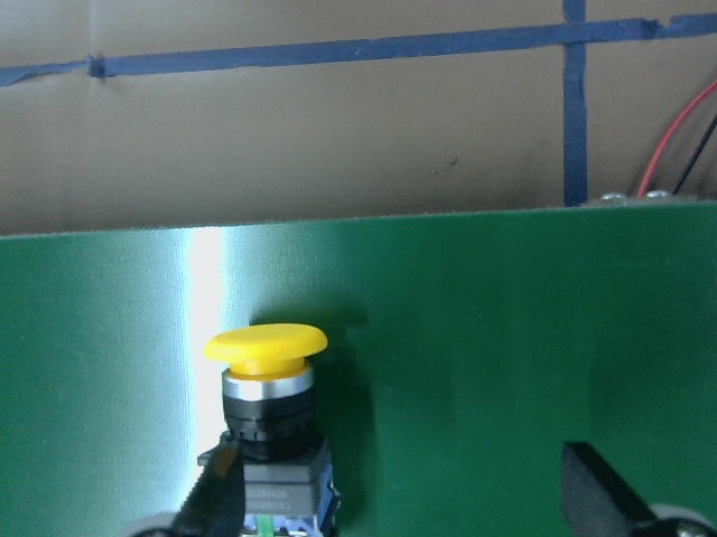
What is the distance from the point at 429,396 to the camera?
18.0 centimetres

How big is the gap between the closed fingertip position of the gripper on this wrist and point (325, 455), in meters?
0.029

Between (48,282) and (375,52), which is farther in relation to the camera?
(375,52)

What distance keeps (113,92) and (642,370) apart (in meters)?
0.274

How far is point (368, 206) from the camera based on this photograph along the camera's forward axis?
9.99 inches

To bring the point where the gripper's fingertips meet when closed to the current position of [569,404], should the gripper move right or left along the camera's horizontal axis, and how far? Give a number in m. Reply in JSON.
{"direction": "right", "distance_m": 0.058}

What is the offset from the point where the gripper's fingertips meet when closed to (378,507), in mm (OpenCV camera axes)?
(-6, 26, 22)

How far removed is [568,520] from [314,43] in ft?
0.751

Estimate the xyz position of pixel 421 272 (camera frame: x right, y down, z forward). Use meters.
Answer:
(0.021, 0.001, 0.179)

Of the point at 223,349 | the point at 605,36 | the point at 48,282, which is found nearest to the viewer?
the point at 223,349

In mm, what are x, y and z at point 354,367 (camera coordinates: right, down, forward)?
(-2, 35, 183)

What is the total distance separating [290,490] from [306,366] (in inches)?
1.54

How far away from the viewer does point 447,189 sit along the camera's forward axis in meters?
0.248

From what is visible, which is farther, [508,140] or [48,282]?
[508,140]

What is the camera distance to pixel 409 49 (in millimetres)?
251

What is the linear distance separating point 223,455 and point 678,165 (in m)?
0.226

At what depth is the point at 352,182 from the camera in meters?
0.255

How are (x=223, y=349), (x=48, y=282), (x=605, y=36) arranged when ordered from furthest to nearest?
(x=605, y=36)
(x=48, y=282)
(x=223, y=349)

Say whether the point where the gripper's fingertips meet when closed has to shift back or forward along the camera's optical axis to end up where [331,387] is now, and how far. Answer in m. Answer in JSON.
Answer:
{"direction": "forward", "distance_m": 0.025}

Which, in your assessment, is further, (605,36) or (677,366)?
(605,36)

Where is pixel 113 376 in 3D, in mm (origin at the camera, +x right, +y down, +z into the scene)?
(-93, 41, 196)

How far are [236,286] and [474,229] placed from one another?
8.6 centimetres

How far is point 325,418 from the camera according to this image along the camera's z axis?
18.5 cm

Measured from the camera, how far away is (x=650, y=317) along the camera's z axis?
16.9 centimetres

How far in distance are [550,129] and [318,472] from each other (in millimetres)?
181

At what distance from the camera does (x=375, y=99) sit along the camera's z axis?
0.831 feet

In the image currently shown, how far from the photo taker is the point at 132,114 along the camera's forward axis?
0.887ft
